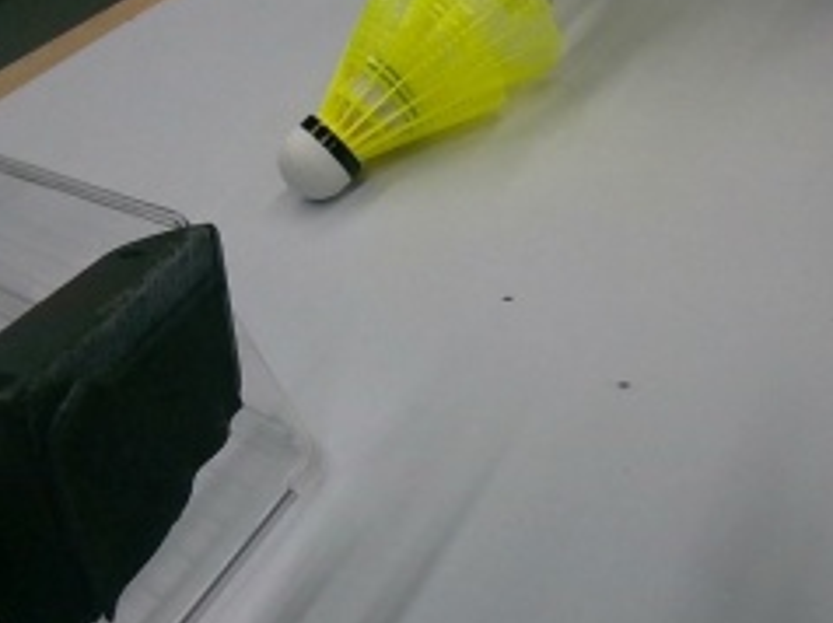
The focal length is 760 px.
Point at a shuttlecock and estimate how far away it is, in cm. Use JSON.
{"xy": [456, 36], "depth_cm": 26.8}
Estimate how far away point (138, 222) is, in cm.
15.5
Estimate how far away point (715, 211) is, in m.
0.24
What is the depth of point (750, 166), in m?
0.25
